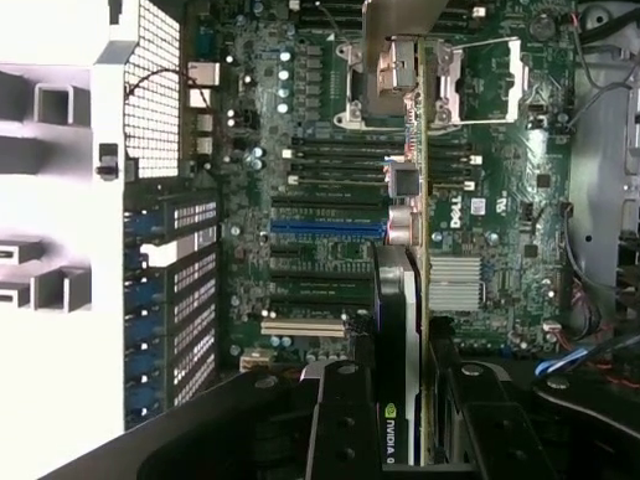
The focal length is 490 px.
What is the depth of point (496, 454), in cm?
7.6
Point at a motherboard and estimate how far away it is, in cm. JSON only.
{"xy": [298, 133], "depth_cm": 39.6}
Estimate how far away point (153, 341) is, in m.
0.29
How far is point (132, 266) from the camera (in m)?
0.27
